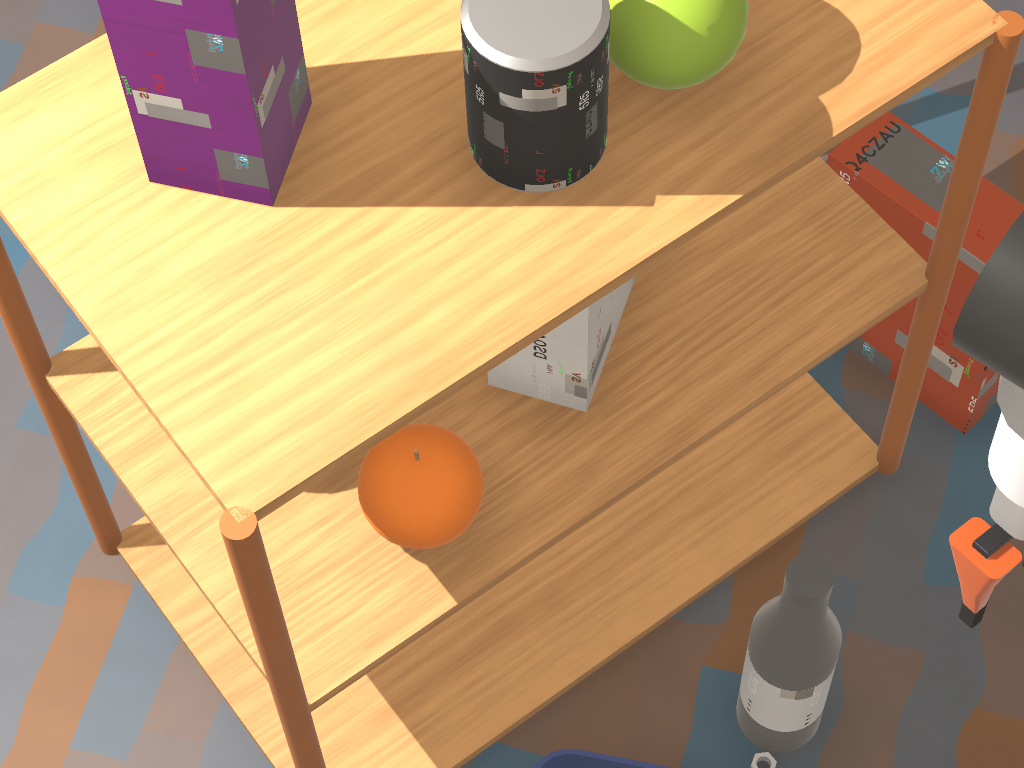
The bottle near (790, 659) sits 1.40 meters from the camera.
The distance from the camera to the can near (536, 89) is 1.06 meters.
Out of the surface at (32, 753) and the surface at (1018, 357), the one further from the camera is the surface at (32, 753).
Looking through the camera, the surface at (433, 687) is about 1.54 meters away.
